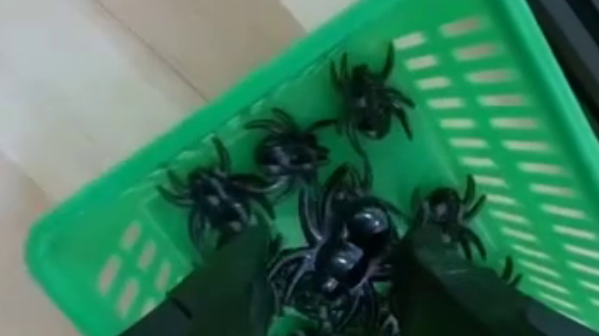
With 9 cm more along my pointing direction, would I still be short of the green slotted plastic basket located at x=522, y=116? No.
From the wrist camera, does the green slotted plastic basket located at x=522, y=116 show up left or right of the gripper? Right.
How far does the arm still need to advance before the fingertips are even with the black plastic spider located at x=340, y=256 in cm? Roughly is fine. 5 cm.
